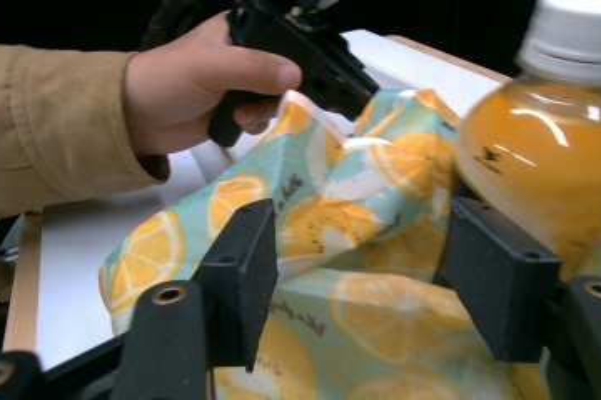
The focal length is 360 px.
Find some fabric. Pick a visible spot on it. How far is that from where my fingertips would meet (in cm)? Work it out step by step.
Where the fingertips would meet: pixel (360, 220), depth ≈ 11.2 cm
Fabric: pixel (52, 137), depth ≈ 22.6 cm
Ahead = object depth - fingertip depth = 22.6 - 11.2 = 11.4 cm
Right of the fingertips ≈ -18.4 cm
Down from the fingertips ≈ -4.6 cm
Total distance = √(ahead² + right² + down²) = √(11.4² + (-18.4)² + (-4.6)²) = 22.1 cm
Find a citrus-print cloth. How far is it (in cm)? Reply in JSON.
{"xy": [369, 337], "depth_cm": 13.4}
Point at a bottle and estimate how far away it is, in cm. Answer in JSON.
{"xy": [555, 152], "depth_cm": 10.5}
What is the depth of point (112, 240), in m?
0.28
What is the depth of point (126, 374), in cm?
4.9
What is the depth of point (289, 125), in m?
0.13
